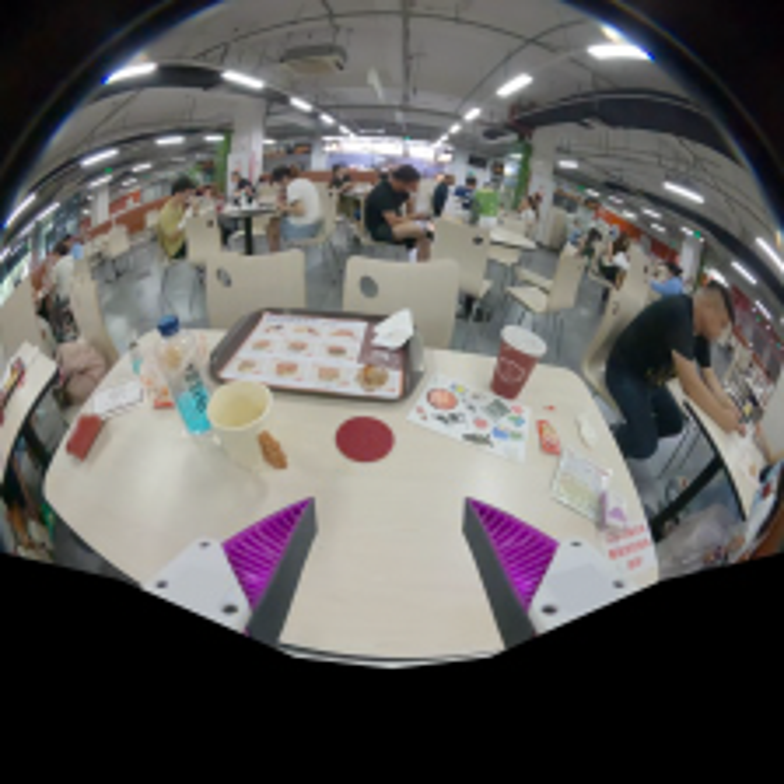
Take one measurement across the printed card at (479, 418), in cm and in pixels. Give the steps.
Actual span: about 20.6 cm
Edge pixels: (420, 396), (525, 435)
Span in pixels = sqrt((525 - 420)^2 + (435 - 396)^2) = 112 px
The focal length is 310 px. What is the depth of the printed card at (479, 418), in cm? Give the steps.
Depth = focal length * actual span / span in pixels = 310 * 20.6 / 112 = 57.0 cm
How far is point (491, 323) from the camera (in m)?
2.567
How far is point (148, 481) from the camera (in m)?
0.339
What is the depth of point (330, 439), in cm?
46.2
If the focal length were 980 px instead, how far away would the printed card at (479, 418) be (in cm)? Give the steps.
Depth = focal length * actual span / span in pixels = 980 * 20.6 / 112 = 180.2 cm
